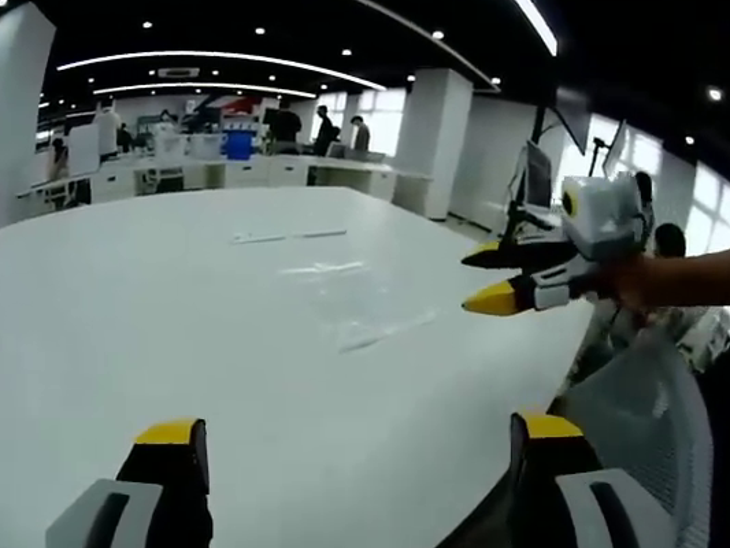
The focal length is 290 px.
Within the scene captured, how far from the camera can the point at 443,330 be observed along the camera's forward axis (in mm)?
404

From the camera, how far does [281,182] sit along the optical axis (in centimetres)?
253.8

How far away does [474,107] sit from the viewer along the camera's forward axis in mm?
4597

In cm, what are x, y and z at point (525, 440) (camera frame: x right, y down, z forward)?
(5.5, 5.6, 7.6)

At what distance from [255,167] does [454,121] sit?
11.775ft

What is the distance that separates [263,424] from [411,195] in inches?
187.29

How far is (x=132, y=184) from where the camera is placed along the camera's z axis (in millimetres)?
1607

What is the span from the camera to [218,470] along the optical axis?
0.162 meters

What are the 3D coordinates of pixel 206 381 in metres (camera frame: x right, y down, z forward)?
(-0.155, 0.104, 0.239)

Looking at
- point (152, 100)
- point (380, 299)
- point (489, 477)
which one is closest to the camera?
point (489, 477)

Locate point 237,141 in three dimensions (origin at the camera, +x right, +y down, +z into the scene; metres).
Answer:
(-1.129, -1.205, 2.242)

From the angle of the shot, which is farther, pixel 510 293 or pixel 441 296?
pixel 441 296

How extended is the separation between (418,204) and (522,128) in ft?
8.004

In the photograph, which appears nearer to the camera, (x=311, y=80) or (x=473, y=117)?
(x=473, y=117)

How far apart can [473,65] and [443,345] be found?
4.827 meters

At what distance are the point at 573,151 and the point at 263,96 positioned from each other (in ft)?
21.383

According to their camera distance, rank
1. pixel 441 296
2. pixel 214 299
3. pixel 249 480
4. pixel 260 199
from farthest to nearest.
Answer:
pixel 260 199, pixel 441 296, pixel 214 299, pixel 249 480

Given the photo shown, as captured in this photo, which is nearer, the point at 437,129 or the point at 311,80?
the point at 437,129

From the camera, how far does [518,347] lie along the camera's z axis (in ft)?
1.289

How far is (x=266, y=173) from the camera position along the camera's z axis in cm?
241.6

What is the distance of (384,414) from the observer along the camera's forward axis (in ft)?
0.827

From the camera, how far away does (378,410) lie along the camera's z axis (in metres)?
0.256

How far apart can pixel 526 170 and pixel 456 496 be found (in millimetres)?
961
